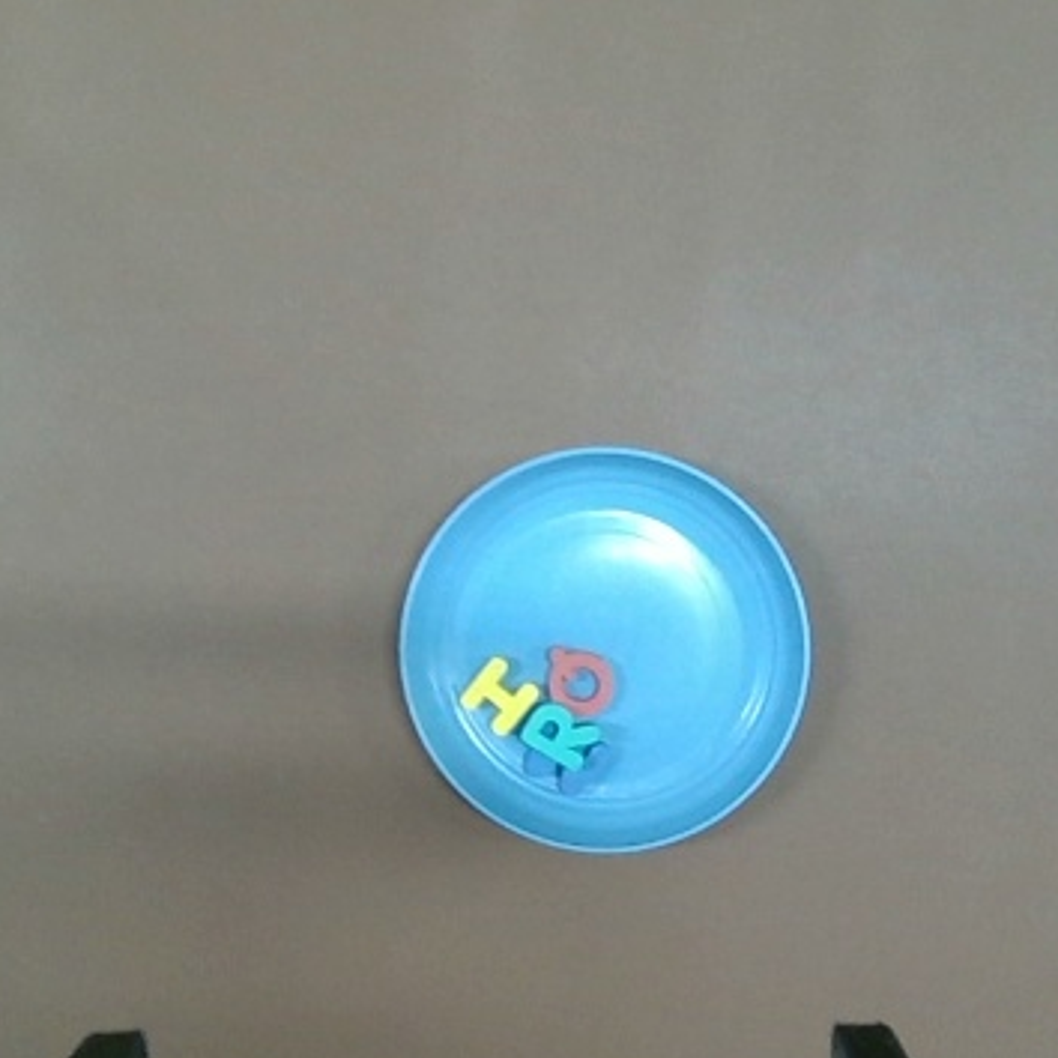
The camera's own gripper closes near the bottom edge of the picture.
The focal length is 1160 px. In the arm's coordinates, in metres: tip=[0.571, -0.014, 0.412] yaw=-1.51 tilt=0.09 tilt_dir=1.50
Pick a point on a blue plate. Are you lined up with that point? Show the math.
Blue plate: pixel (608, 626)
Where the gripper would land: (615, 656)
Gap right in the picture ≈ -0.004 m
Gap up in the picture ≈ 0.015 m
Picture right, in the arm's axes = (cos(yaw), sin(yaw)) = (cos(-1.51), sin(-1.51)) = (0.061, -0.998)
Picture up, in the arm's axes = (-sin(yaw), cos(yaw)) = (0.998, 0.061)
Move = gap right × picture right + gap up × picture up = -0.004 × (0.061, -0.998) + 0.015 × (0.998, 0.061) = (0.015, 0.005) m
Target = tip + move = (0.571, -0.014) + (0.015, 0.005) = (0.586, -0.009) m
Distance to move = √(0.015² + 0.005²) = 0.016 m
Lined up (within 0.02 m)? 0.016 < 0.02, so yes
